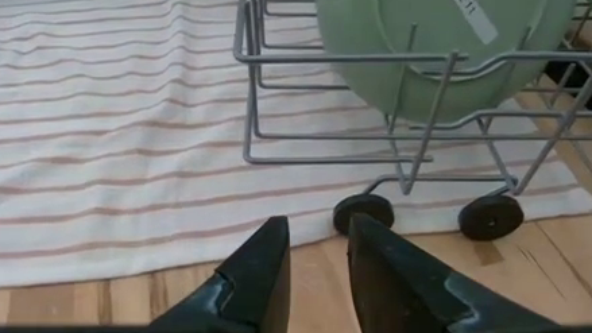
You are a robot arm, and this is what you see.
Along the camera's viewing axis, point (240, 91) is 46.0 cm out.
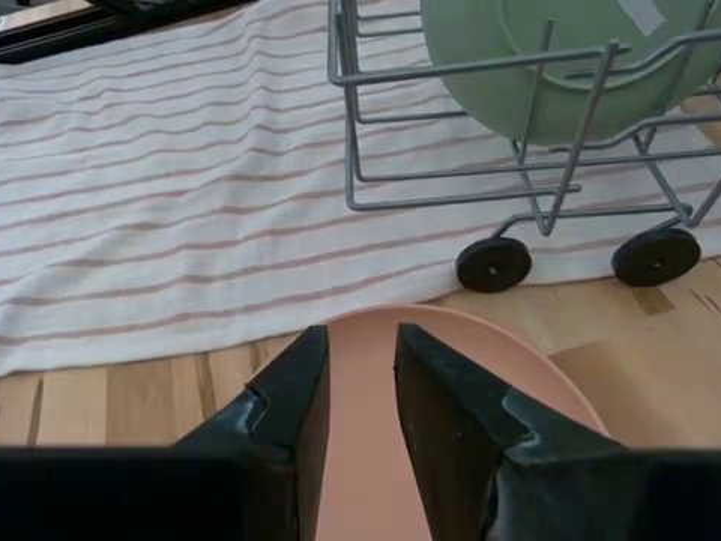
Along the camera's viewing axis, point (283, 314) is 32.8 cm out.
